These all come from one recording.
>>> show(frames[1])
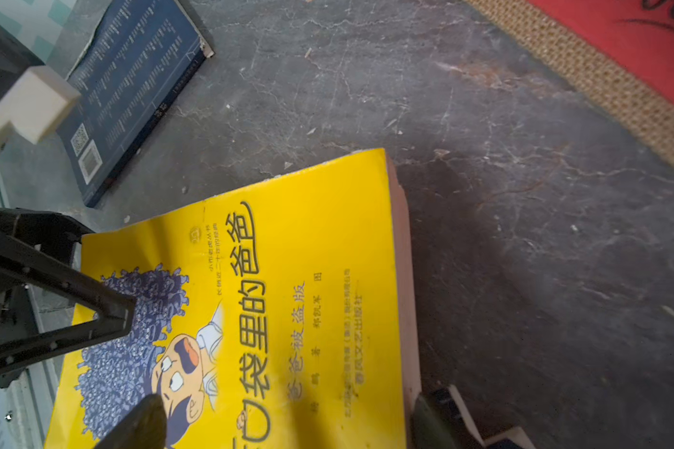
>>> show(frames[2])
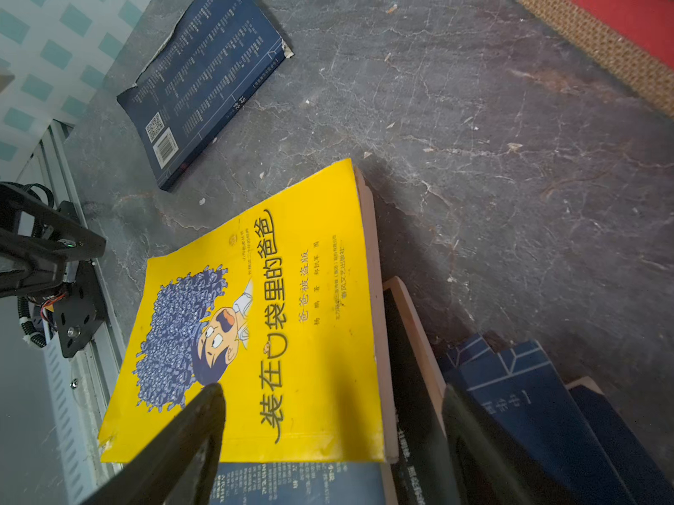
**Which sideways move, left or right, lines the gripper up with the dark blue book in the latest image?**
left

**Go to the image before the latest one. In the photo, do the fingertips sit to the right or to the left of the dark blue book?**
right

